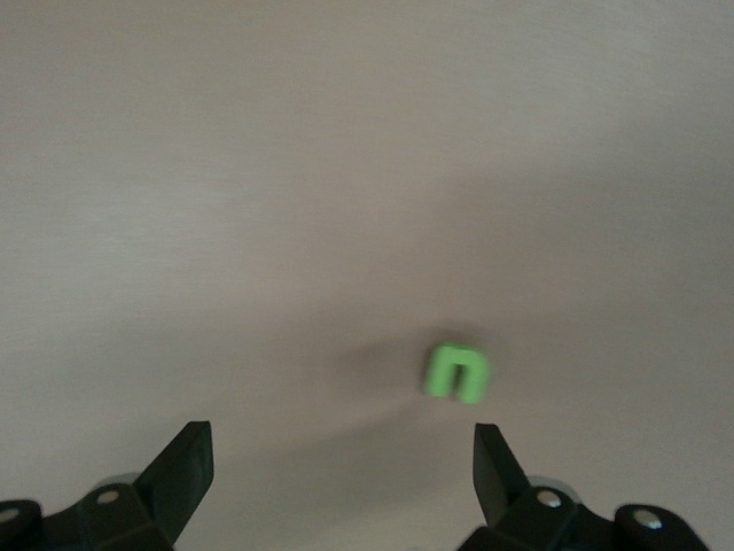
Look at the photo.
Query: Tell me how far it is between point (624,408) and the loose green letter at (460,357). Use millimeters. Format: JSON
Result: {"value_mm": 81}
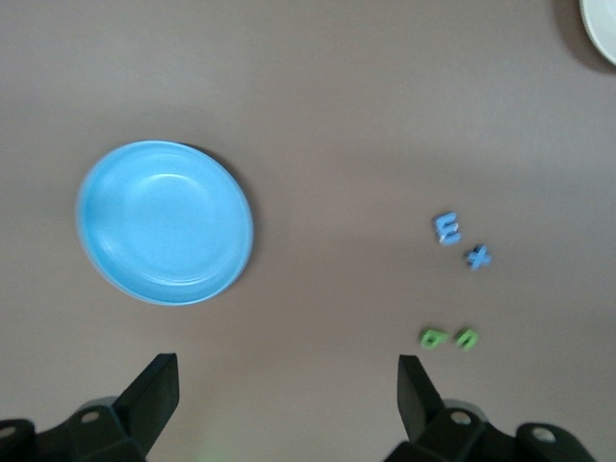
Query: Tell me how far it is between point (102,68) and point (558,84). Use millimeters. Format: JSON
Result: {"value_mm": 505}
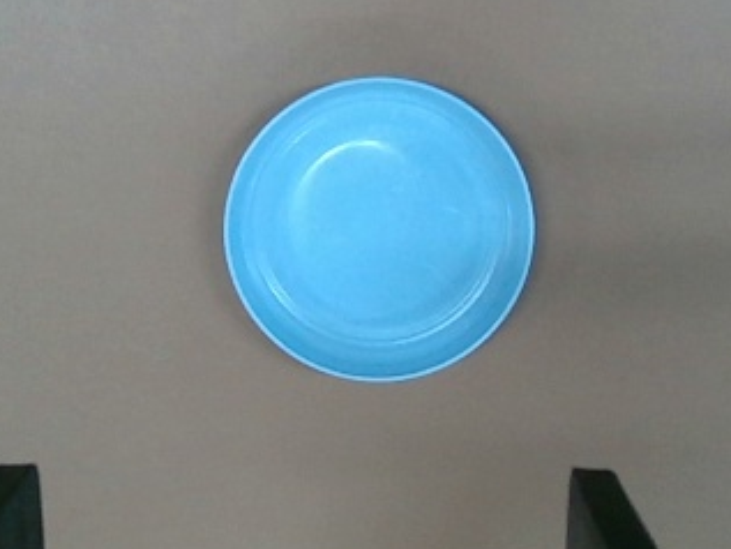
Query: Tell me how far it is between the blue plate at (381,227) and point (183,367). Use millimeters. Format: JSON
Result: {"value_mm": 168}
